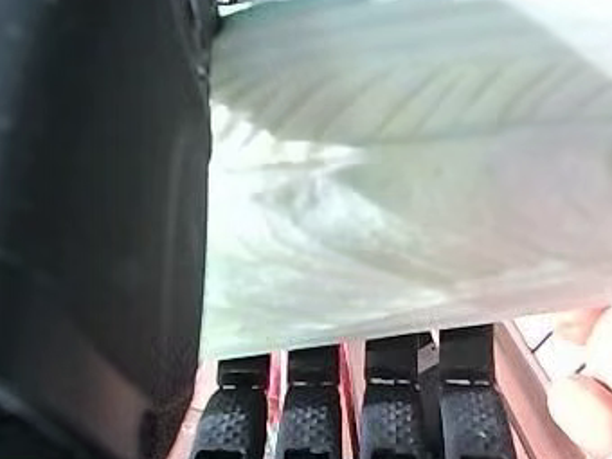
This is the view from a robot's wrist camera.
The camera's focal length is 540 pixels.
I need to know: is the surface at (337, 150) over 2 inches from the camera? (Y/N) Y.
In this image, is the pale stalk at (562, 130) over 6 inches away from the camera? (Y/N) N.
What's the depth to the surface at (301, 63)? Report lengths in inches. 3.8 inches.
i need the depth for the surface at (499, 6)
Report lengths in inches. 3.8 inches.
